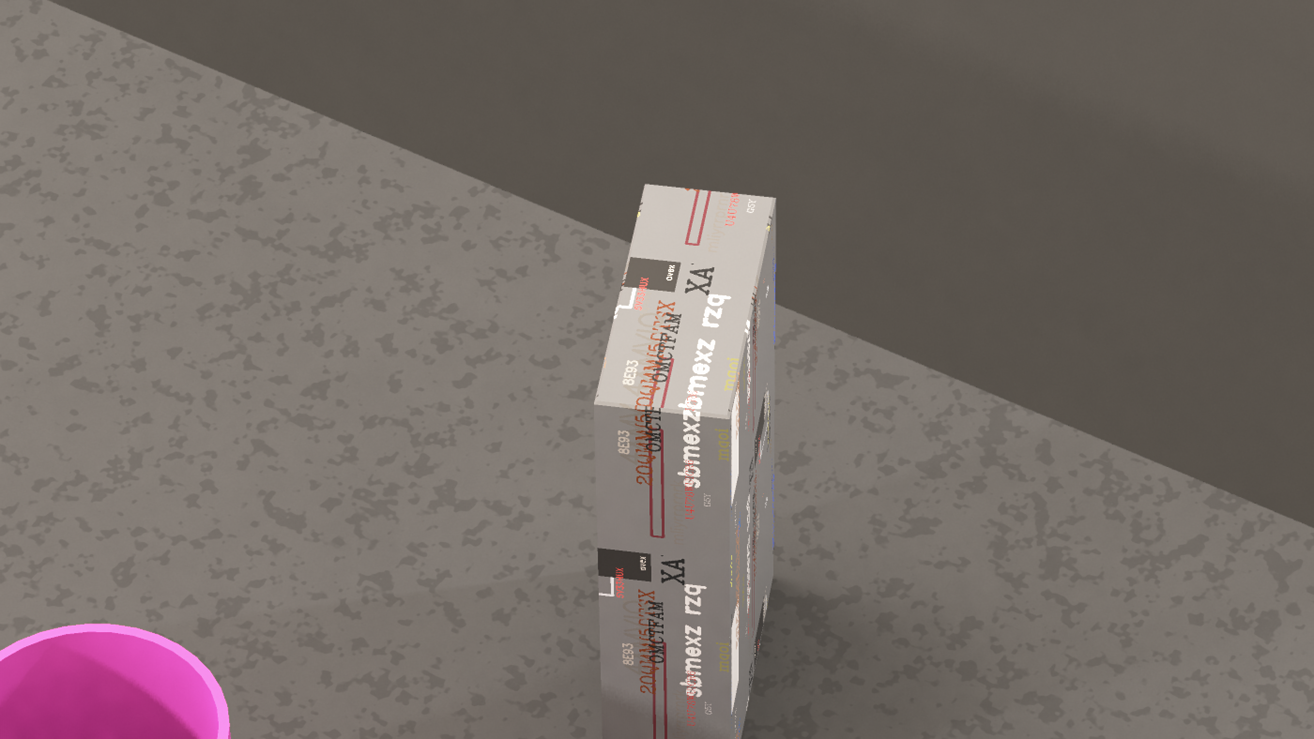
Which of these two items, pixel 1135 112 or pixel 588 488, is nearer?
pixel 588 488

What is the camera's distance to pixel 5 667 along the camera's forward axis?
67.41 inches

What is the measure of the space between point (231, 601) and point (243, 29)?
0.617m

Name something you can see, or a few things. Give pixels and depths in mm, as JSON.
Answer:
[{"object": "box", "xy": [687, 466], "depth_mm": 1688}]

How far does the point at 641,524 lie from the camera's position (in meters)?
1.710

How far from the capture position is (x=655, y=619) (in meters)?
1.739

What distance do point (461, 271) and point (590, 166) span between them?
1.385 feet

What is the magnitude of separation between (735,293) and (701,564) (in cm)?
8.0

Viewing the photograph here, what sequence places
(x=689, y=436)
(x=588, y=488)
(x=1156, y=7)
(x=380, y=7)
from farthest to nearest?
(x=380, y=7) > (x=1156, y=7) > (x=588, y=488) > (x=689, y=436)

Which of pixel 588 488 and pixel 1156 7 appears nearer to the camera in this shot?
pixel 588 488

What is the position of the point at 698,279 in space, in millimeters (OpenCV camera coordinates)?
(12, -26, 1709)

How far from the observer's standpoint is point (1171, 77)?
2.152 metres

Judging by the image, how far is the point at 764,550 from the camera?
181.5 cm

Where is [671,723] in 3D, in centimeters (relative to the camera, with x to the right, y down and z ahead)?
(0.4, 10.6, 177.2)

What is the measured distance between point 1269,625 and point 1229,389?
417 mm

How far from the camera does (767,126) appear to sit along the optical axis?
90.18 inches

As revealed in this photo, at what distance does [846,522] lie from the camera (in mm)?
1868

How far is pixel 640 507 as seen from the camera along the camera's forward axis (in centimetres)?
170.4
